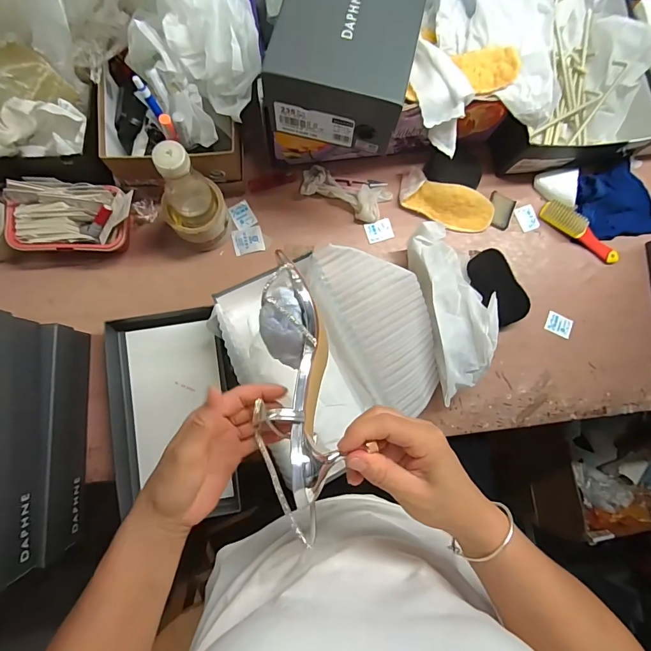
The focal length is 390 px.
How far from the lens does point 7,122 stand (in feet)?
1.624

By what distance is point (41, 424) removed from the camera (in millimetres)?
487

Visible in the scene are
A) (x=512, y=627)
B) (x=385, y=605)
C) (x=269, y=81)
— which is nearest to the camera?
(x=385, y=605)

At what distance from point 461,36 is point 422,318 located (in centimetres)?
40.9

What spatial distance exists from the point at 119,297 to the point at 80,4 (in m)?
0.380

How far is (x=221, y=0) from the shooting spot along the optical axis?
0.462 m

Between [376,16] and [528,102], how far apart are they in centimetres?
25.5

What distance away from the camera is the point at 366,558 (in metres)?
0.341

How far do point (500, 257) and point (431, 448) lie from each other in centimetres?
45.4

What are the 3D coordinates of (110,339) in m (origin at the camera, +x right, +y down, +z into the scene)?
(-0.321, 0.021, 0.574)

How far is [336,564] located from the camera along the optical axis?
0.324 metres

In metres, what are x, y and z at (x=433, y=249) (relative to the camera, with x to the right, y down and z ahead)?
(0.163, -0.114, 0.580)

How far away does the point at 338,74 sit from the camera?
430mm

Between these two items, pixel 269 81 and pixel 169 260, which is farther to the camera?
pixel 169 260

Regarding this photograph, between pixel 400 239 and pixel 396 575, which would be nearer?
pixel 396 575

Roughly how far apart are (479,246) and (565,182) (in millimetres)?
186

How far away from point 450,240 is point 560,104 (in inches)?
12.46

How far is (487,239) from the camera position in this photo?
0.682m

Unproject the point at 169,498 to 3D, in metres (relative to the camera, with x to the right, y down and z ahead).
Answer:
(-0.116, 0.128, 0.285)

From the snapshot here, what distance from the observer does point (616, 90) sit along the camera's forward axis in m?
0.658

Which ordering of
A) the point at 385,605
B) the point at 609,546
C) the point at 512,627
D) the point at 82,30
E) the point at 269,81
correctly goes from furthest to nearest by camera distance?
the point at 609,546 > the point at 82,30 > the point at 269,81 > the point at 512,627 > the point at 385,605

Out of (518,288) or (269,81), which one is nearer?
(269,81)

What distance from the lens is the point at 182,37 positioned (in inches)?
19.43
